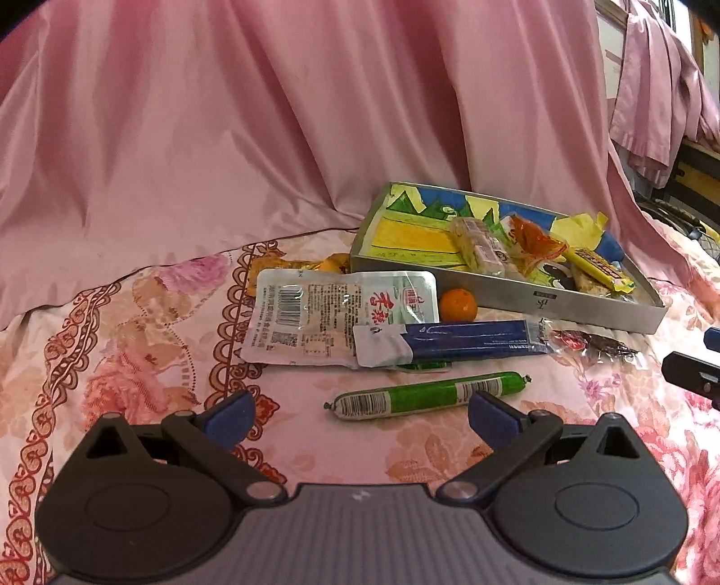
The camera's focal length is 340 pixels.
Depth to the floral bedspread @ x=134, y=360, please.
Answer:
About 21.3 cm.
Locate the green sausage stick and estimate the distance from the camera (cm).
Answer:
x=428, y=395, 20.6 cm
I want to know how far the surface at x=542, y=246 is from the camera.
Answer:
About 31.5 cm.
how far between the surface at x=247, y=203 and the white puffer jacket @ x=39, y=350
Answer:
Not in this picture.
